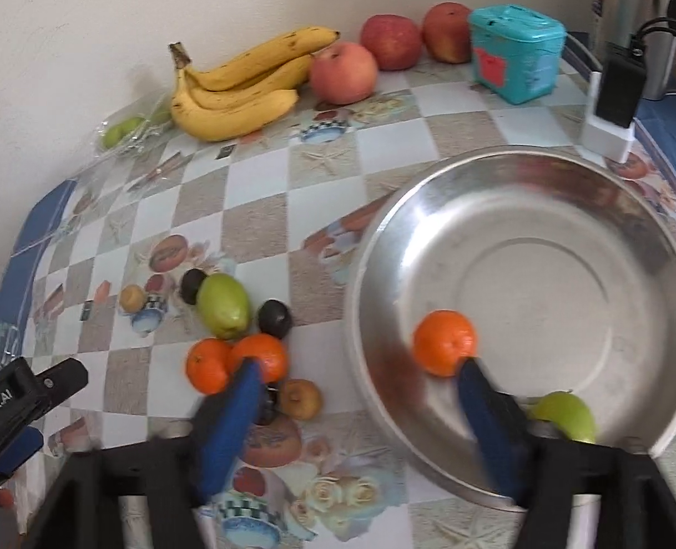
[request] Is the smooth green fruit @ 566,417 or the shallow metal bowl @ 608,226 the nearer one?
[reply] The smooth green fruit.
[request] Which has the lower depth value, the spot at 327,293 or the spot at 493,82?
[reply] The spot at 327,293.
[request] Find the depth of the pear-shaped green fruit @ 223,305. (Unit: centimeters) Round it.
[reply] 22 cm.
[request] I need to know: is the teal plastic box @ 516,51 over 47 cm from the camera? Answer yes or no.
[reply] No.
